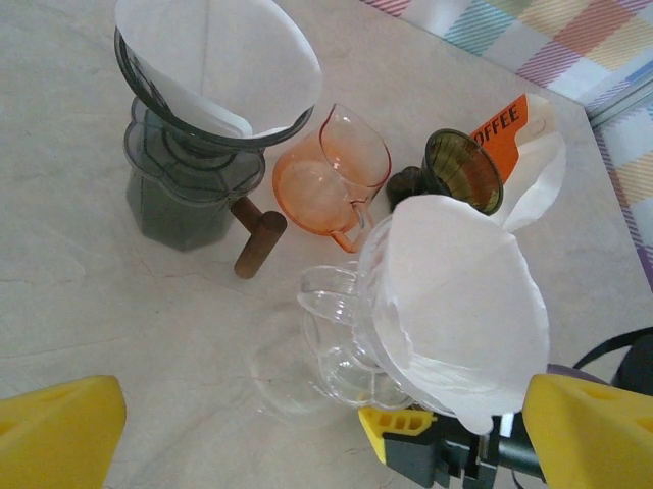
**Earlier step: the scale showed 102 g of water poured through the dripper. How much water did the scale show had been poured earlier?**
The scale showed 102 g of water.

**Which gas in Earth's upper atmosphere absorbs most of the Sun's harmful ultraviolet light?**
Ozone absorbs most of the Sun's harmful ultraviolet light.

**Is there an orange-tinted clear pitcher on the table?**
Yes, there is an orange-tinted clear pitcher on the table.

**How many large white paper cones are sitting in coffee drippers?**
Two.

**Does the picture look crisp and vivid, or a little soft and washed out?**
A little soft and washed out.

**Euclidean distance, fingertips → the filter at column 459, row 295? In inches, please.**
The fingertips are 4.6 inches from the filter at column 459, row 295.

